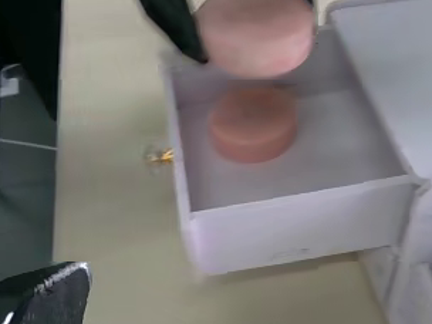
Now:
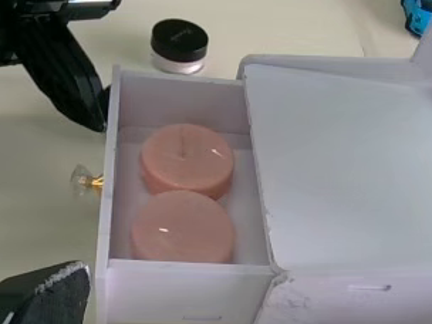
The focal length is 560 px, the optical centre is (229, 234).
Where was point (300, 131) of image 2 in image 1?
[403, 56]
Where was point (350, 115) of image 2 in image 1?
out of view
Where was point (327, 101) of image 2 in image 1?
[420, 24]
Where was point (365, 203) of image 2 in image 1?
out of view
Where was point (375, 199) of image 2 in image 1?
out of view
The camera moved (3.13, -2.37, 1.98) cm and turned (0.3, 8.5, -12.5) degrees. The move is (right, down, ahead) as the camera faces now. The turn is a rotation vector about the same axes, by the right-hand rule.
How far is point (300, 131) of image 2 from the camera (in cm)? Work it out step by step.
Same point in image 1: (403, 56)
Lens distortion: small
Corrected for the turn = (403, 56) rotated by (-0.3, -8.5, 12.5) degrees = (348, 97)
Disparity in x = 348 − 300 = 48 px
Pixels from centre = 348 − 229 = 119 px
Depth = (focal length × move right − pixels from centre × move ahead) / disparity = (560 × 3.13 − 119 × 1.98) / 48 = (1752.8 − 235.62) / 48 = 1517.18 / 48 = 31.6 cm
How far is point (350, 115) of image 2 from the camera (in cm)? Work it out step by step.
Same point in image 1: out of view, so can't triangulate
Depth by eye ≈ 32.6 cm
